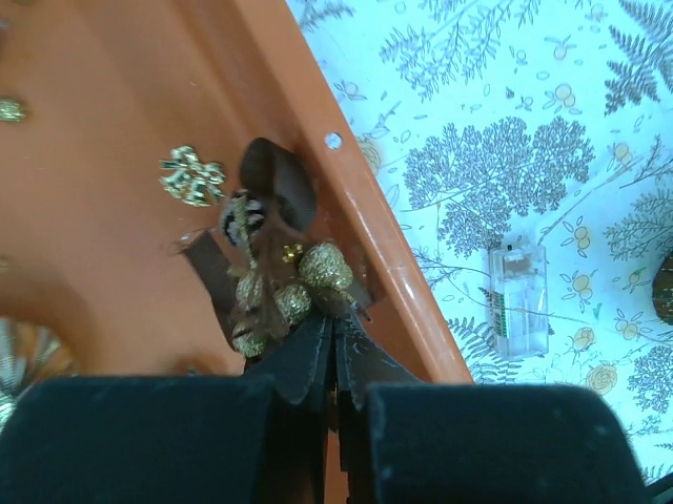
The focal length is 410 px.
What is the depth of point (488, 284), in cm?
28.1
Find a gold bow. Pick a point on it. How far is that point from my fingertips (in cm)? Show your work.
Where the fingertips would meet: at (332, 309), depth ≈ 14.9 cm
Gold bow: at (191, 176), depth ≈ 23.7 cm
Forward = object depth − fingertip depth = 23.7 − 14.9 = 8.8 cm
Right of the fingertips ≈ -8.3 cm
Down from the fingertips ≈ -6.5 cm
Total distance = √(forward² + right² + down²) = √(8.8² + (-8.3)² + (-6.5)²) = 13.7 cm
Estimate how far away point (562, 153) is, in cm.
27.1
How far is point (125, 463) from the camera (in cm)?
3.0
